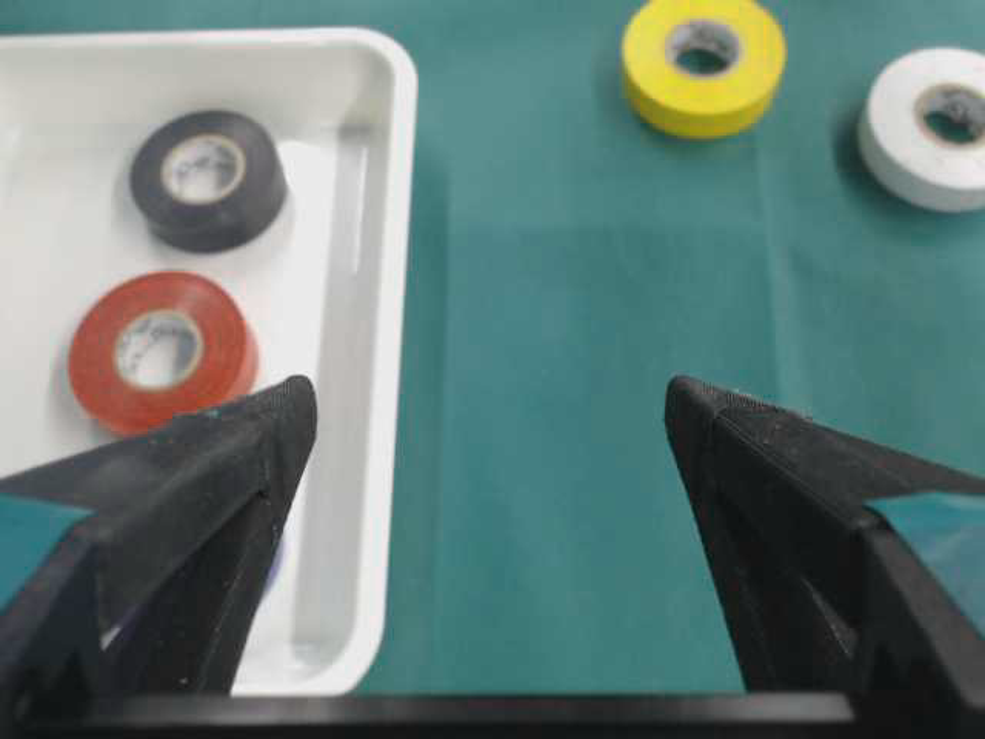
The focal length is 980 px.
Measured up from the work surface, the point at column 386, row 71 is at 4.3 centimetres.
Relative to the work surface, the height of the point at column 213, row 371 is 2.2 centimetres.
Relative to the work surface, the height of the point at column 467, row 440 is 0.0 centimetres.
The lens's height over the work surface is 38.7 centimetres.
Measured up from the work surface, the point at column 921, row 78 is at 1.8 centimetres.
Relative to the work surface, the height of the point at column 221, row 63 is 3.5 centimetres.
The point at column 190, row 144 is 2.0 centimetres above the work surface.
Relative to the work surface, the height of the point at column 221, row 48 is 4.2 centimetres.
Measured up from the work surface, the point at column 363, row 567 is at 4.1 centimetres.
